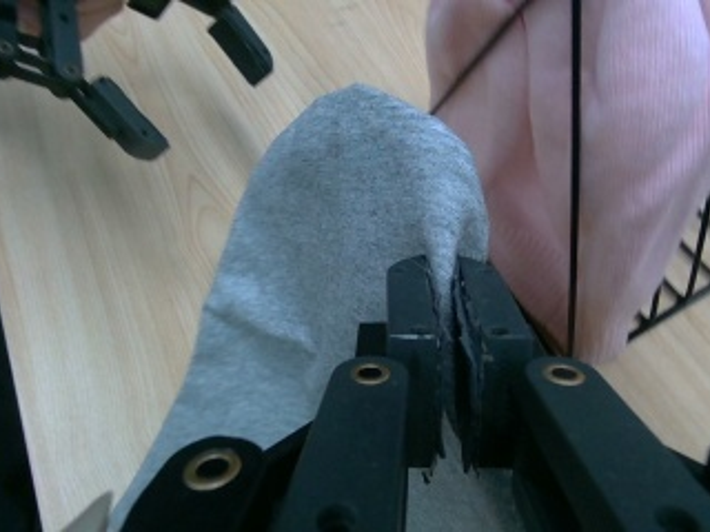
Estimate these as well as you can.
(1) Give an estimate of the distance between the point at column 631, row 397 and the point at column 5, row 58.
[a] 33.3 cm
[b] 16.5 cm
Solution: a
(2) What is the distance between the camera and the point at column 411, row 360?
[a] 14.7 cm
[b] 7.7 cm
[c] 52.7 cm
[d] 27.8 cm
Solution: b
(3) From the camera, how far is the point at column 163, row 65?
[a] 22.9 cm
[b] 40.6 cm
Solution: b
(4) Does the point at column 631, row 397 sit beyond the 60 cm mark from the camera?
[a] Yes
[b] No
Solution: b
